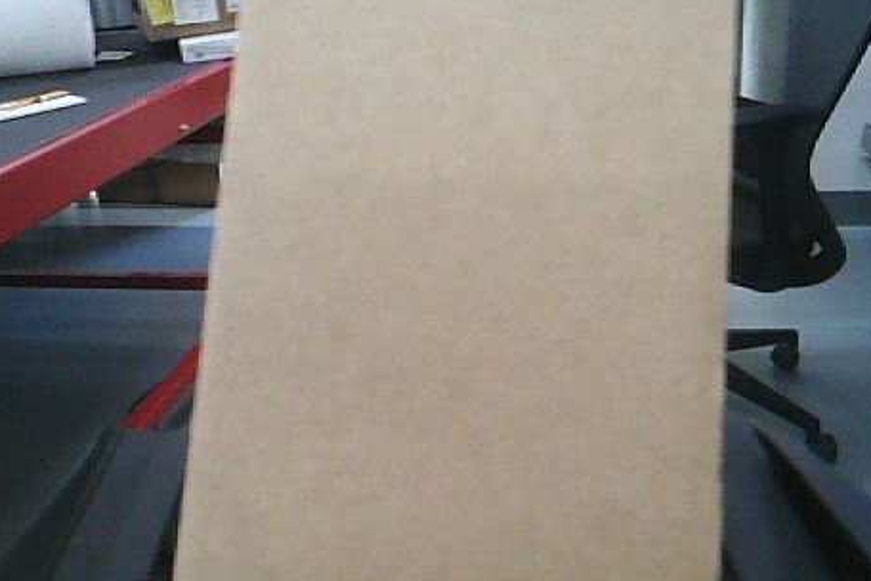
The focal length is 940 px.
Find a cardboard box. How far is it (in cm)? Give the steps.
Pixel: (461, 262)
Opposite edges: (215, 252), (724, 268)
Apparent size = √((724 - 215)² + (268 - 252)²) = 509 px
True size ≈ 4.6 cm
Depth = focal length · true size / apparent size = 940 · 4.6 / 509 = 8.5 cm
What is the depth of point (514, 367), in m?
0.083
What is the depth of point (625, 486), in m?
0.082
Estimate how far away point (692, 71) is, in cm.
8.6
